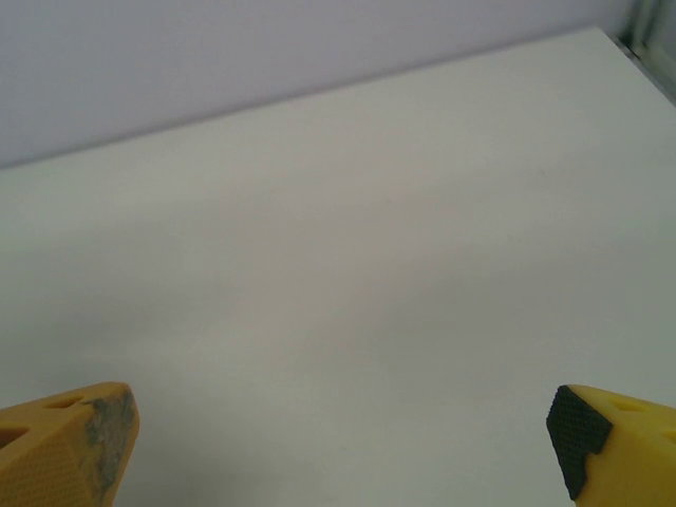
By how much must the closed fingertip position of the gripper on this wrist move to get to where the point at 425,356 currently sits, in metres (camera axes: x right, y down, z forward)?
(0.067, 0.047, 0.237)

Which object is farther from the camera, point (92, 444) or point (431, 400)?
point (431, 400)

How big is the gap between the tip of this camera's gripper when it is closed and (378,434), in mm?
233

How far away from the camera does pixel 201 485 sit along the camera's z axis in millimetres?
308

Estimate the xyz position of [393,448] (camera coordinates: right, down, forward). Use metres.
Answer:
(0.038, 0.141, 0.295)

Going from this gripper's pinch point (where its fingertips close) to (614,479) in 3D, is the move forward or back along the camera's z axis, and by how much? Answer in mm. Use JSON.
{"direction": "back", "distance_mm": 20}

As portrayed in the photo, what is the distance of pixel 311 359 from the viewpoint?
0.35 m

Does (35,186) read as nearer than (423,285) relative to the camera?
No

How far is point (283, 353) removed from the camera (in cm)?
35.9

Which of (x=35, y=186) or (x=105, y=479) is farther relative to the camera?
(x=35, y=186)

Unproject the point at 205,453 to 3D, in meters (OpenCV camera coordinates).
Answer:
(-0.106, 0.158, 0.322)

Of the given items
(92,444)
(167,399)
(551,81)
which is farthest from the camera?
(551,81)

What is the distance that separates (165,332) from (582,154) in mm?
453

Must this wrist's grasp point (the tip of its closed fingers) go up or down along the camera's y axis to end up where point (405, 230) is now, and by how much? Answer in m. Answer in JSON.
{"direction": "up", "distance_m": 0.058}

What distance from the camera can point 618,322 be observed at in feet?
1.03

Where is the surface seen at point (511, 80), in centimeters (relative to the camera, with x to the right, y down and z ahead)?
(21.4, -21.5, 51.2)

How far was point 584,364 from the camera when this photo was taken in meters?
0.30

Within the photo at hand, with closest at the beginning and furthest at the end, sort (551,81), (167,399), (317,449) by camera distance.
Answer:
(317,449)
(167,399)
(551,81)

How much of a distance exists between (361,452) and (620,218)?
30.1cm

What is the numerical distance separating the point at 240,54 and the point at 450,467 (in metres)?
0.52

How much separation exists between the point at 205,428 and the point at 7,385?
0.23 metres

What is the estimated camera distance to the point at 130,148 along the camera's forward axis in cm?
61.0

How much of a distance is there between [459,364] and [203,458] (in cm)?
21.3

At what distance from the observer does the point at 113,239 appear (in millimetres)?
497

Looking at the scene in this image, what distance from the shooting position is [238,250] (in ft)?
1.45

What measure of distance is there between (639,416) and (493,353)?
25.8 centimetres

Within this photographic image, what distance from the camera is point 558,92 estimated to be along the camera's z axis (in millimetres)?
481
